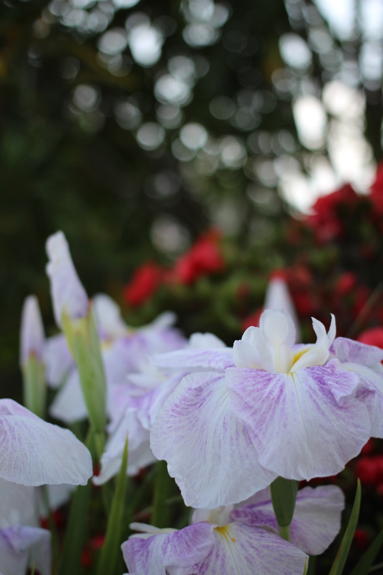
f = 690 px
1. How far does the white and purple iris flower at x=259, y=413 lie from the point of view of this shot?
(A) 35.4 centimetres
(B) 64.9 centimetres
(A) 35.4 centimetres
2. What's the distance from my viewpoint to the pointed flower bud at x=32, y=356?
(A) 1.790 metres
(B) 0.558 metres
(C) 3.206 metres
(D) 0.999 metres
(B) 0.558 metres
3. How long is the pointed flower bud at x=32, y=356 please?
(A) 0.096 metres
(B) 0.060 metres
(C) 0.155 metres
(A) 0.096 metres
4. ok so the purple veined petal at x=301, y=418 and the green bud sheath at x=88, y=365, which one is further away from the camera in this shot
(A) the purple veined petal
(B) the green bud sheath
(B) the green bud sheath
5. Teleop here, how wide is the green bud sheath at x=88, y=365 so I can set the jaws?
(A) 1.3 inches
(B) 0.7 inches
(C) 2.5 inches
(B) 0.7 inches
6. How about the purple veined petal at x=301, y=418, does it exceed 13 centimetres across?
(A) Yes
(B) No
(B) No
